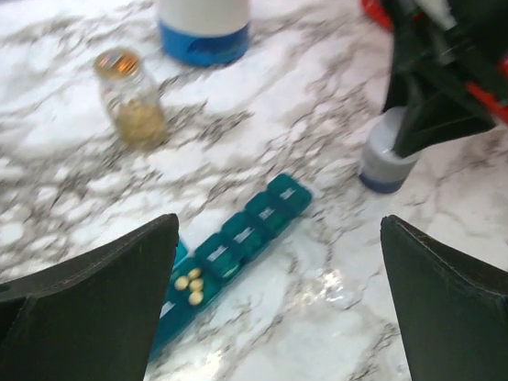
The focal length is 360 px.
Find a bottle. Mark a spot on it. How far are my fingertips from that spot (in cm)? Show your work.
Where the fingertips would meet: at (278, 223), depth ≈ 14.9 cm
Bottle: at (129, 93), depth ≈ 31.0 cm
Ahead = object depth - fingertip depth = 31.0 - 14.9 = 16.1 cm
Right of the fingertips ≈ -13.6 cm
Down from the fingertips ≈ -9.2 cm
Total distance = √(ahead² + right² + down²) = √(16.1² + (-13.6)² + (-9.2)²) = 23.0 cm
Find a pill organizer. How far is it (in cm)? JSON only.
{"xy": [203, 274], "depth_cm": 30.3}
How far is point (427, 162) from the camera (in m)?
0.40
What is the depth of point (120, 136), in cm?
35.8
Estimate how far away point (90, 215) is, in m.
0.33
